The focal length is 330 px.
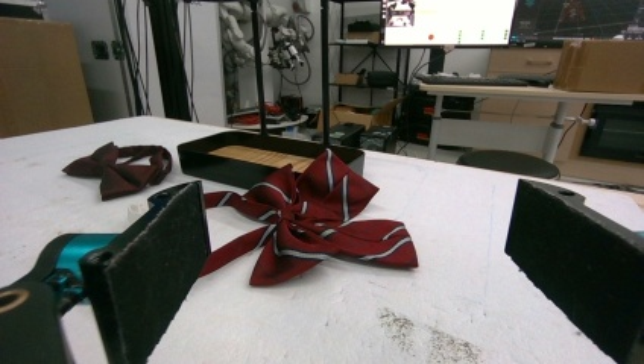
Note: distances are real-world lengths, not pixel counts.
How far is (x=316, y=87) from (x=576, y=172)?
7.513ft

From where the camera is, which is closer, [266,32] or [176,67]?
[176,67]

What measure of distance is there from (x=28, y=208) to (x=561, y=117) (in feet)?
6.382

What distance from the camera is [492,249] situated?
0.238 m

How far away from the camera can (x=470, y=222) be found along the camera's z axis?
276mm

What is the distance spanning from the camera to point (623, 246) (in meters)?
0.061

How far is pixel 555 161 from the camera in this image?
7.134ft

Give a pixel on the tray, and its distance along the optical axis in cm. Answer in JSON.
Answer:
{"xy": [228, 163], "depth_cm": 33.2}

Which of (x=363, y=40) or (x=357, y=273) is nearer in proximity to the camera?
(x=357, y=273)

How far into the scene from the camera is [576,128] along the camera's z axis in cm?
205.9

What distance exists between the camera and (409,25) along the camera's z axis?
1.583 meters

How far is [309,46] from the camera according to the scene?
10.567ft

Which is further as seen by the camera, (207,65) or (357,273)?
(207,65)

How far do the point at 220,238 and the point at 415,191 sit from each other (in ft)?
0.633

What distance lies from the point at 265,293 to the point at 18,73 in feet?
6.461

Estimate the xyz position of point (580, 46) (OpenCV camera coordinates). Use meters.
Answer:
(0.935, -0.489, 1.183)

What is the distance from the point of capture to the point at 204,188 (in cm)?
33.4

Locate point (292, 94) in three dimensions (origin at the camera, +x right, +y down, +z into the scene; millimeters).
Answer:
(-308, -907, 3456)
